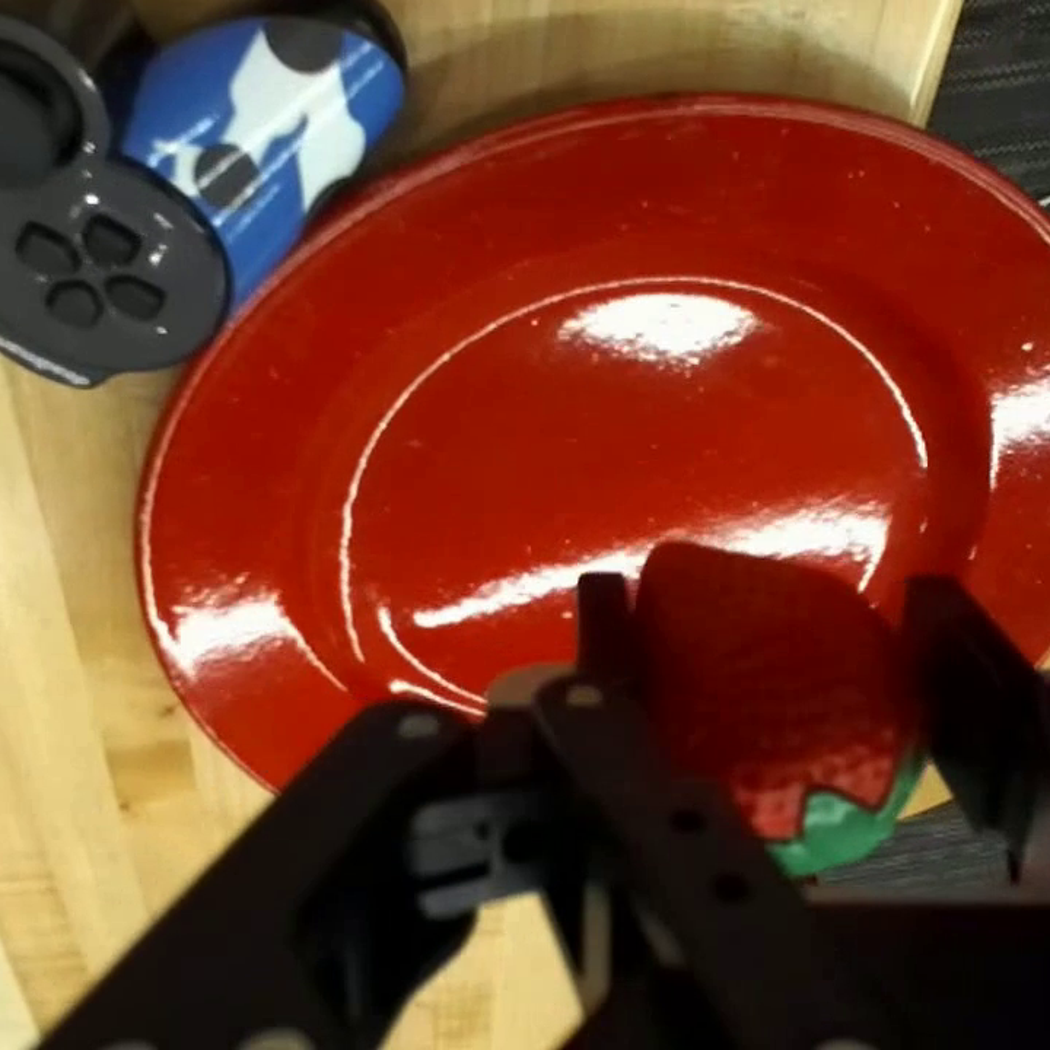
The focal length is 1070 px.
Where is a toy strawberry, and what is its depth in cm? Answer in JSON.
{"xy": [776, 678], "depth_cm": 14.5}
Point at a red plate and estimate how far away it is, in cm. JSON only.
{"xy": [579, 422], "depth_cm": 26.9}
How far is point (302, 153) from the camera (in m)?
0.190
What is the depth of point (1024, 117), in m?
1.253
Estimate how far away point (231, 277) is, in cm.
19.2
